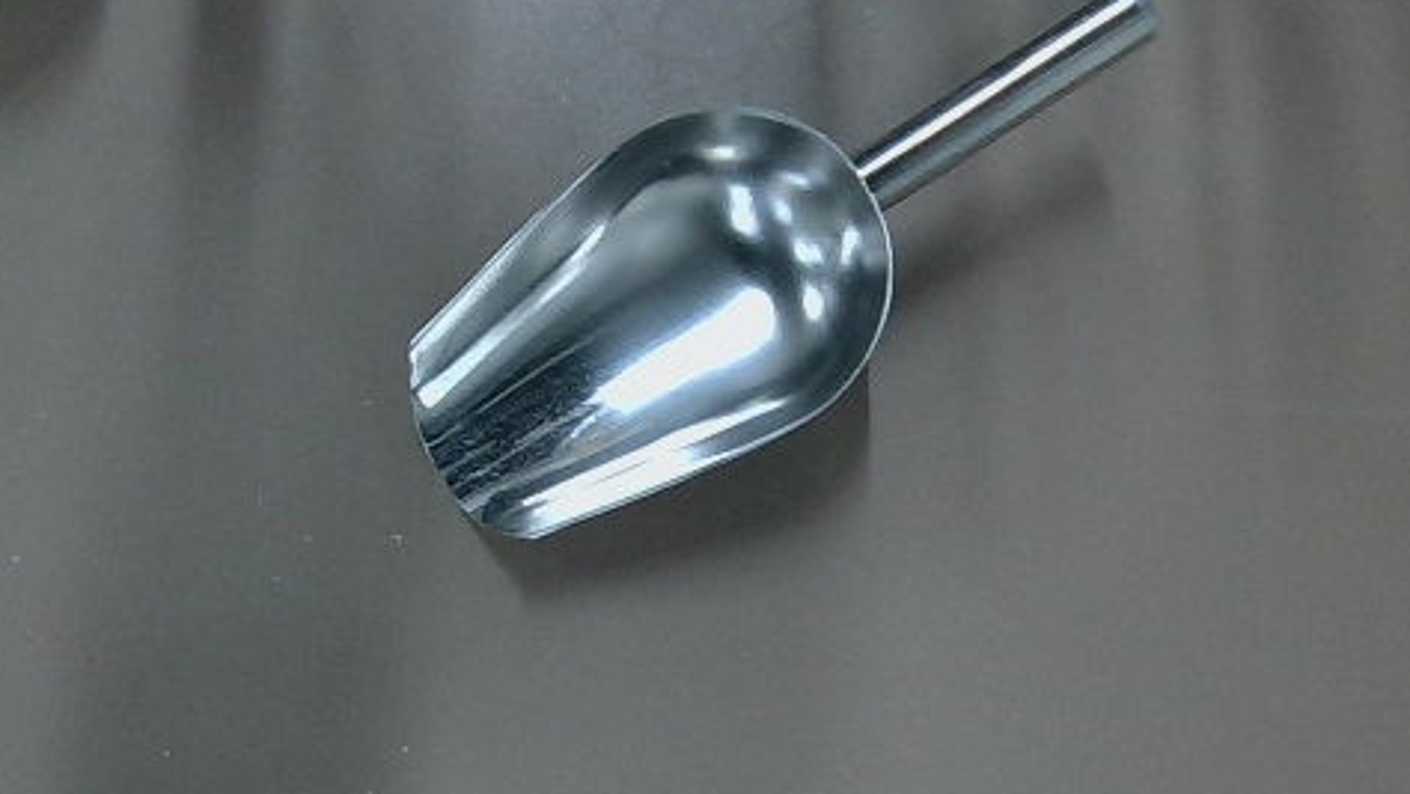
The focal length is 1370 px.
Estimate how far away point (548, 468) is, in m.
0.397
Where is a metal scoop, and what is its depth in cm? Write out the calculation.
Location: (694, 298)
Endpoints: (423, 436), (1053, 100)
Span in pixels = sqrt((1053 - 423)**2 + (436 - 100)**2) = 714 px
Real span ~ 20.3 cm
Distance = focal length * real span / span in pixels = 1370 * 20.3 / 714 = 39.0 cm
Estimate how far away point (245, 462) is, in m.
0.418
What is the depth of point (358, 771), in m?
0.405
